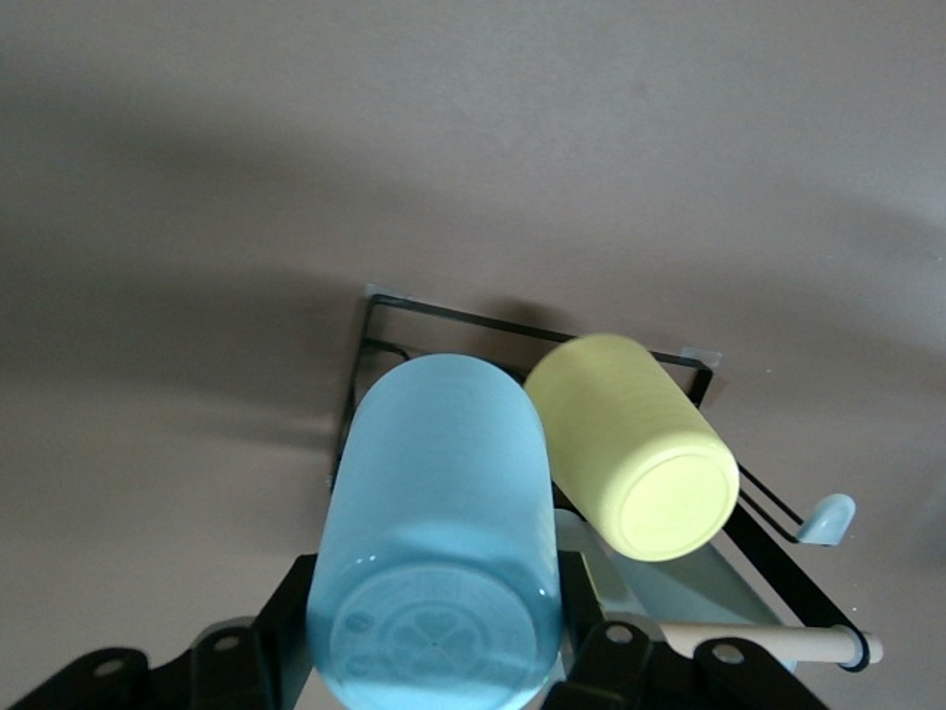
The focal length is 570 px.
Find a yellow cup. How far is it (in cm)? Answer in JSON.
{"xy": [633, 444], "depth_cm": 23.7}
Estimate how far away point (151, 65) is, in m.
0.259
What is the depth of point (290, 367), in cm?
33.3
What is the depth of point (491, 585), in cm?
12.2
